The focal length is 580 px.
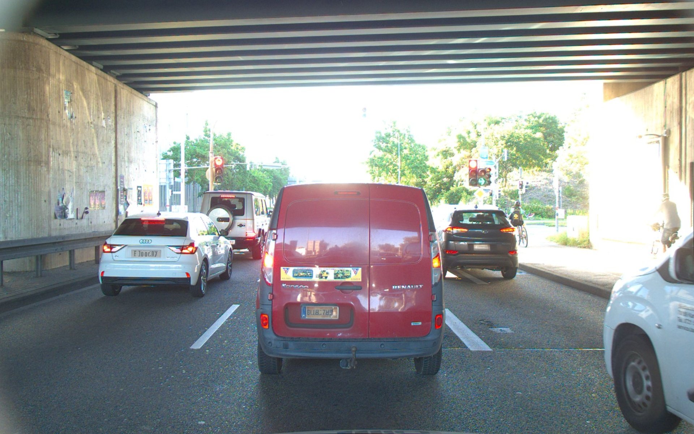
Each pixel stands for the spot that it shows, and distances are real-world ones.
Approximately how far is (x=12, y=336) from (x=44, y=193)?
20.3ft

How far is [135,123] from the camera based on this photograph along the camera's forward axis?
17.8 meters

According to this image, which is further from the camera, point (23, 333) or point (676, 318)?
point (23, 333)

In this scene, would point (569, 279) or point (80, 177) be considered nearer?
point (569, 279)

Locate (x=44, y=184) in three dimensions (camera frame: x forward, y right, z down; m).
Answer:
(12.32, -6.51, -0.59)

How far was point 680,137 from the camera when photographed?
48.5ft

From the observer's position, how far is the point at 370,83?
18897 mm

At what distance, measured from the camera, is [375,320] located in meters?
5.07

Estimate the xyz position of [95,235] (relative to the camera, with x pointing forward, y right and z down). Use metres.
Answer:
(12.77, -5.63, 0.47)

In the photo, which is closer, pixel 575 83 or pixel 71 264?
pixel 71 264

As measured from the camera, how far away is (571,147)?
52779 mm

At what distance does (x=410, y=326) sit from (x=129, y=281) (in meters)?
6.16

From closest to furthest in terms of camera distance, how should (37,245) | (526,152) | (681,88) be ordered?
(37,245), (681,88), (526,152)

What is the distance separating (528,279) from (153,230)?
8232 millimetres

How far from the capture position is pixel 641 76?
707 inches

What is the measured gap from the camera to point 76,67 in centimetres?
1380

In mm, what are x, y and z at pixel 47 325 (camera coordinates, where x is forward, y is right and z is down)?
(7592, -3974, 1388)

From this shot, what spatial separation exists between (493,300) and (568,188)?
6124cm

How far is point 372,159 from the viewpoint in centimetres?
7441

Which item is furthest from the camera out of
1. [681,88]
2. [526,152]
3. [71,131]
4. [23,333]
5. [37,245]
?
[526,152]

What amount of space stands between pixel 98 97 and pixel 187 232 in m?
7.17

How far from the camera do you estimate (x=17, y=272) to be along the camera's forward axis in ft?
39.3

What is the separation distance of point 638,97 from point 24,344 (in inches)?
646
